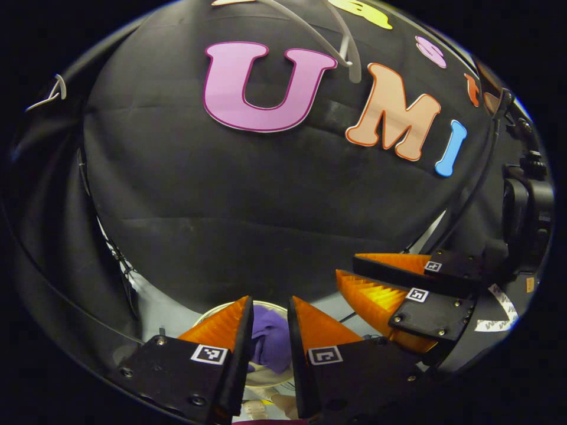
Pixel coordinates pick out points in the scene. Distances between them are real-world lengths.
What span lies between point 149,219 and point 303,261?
559 mm

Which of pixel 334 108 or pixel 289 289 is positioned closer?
pixel 334 108

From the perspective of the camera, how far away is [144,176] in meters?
0.383

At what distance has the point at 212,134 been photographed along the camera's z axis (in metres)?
0.380

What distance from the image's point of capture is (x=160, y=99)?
29.7 cm

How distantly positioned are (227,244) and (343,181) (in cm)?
41.3

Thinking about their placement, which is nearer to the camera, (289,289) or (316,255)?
(316,255)

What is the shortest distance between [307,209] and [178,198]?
0.366 m

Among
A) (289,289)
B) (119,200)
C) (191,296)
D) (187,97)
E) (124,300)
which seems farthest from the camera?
(289,289)

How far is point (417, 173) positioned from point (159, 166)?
80.3 cm

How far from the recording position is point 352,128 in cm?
42.0

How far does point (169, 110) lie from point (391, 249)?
959 mm

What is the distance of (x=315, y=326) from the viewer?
0.341 feet

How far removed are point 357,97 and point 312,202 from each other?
1.178 feet

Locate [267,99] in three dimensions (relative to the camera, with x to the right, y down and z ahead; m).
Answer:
(-0.032, -0.296, 0.362)

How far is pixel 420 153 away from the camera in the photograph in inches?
19.18

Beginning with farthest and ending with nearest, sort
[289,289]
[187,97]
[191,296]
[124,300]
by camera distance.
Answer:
[289,289], [191,296], [124,300], [187,97]

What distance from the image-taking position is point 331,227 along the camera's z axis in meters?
0.616

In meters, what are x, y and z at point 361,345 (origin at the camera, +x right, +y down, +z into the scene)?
(0.042, 0.078, 0.069)

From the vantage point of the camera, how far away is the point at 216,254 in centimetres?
57.5

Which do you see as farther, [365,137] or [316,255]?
[316,255]

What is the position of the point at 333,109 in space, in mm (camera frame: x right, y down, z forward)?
(124, -285, 387)

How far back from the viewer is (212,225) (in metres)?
0.514
